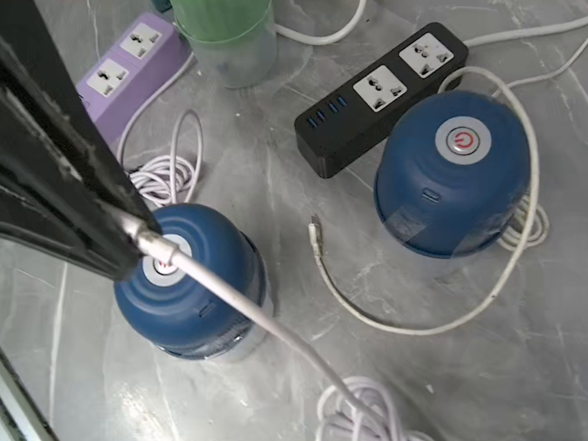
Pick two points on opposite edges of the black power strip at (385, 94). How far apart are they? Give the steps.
Actual size ≈ 16.4 cm
Edge pixels: (303, 155), (460, 40)
Size in pixels = √((460 - 303)² + (155 - 40)²) = 195 px
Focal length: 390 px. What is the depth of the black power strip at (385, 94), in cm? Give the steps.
Depth = focal length × actual size / size in pixels = 390 × 16.4 / 195 = 32.8 cm
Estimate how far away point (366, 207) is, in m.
0.341
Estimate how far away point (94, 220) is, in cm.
9.5
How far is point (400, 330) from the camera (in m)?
0.296
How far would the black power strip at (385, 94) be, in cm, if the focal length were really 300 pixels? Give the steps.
Depth = focal length × actual size / size in pixels = 300 × 16.4 / 195 = 25.2 cm
